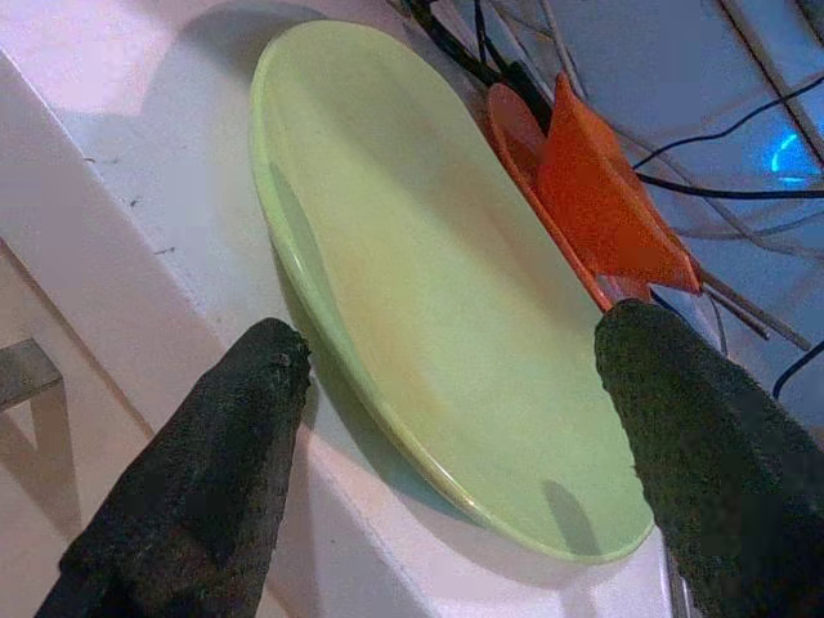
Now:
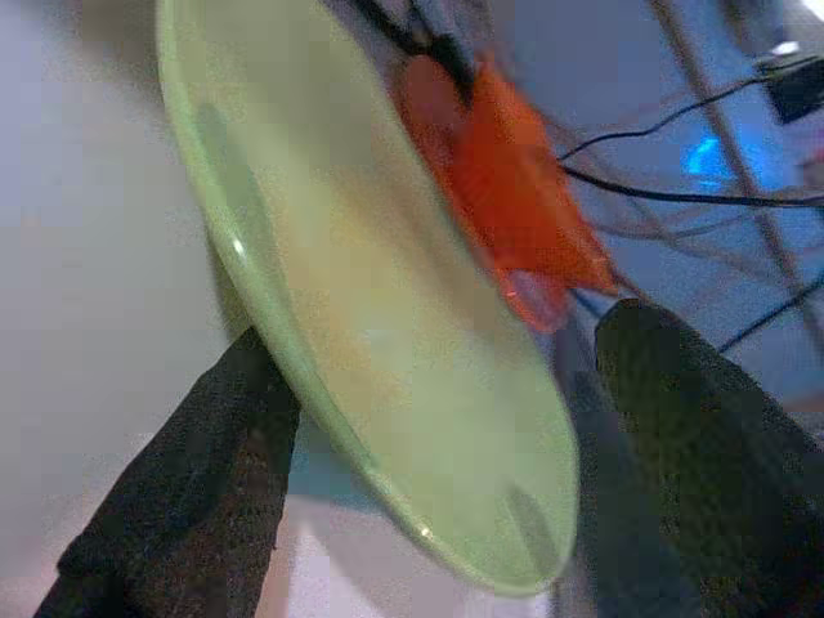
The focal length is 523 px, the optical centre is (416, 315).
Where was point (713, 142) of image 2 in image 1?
[794, 137]
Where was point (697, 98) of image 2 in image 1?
[774, 96]
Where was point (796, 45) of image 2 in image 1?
out of view
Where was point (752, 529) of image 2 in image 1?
on the gripper
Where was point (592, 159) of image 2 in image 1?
[667, 164]
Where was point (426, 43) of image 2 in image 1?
[500, 71]
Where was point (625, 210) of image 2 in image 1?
[705, 212]
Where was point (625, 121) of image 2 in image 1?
[698, 125]
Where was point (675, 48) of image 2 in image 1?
[746, 49]
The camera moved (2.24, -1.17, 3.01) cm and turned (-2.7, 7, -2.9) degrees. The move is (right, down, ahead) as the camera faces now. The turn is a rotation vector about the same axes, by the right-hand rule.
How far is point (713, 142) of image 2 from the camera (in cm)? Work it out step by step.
In image 1: (794, 137)
Lens distortion: small
Corrected for the turn = (794, 137) rotated by (2.7, -7, 2.9) degrees = (717, 141)
Parallax in x = 717 − 713 = 4 px, too small to triangulate
Depth by eye ≈ 48.3 cm
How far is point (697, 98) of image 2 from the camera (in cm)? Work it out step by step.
In image 1: (774, 96)
Lens distortion: small
Corrected for the turn = (774, 96) rotated by (2.7, -7, 2.9) degrees = (703, 100)
Parallax in x = 703 − 697 = 6 px, too small to triangulate
Depth by eye ≈ 47.3 cm
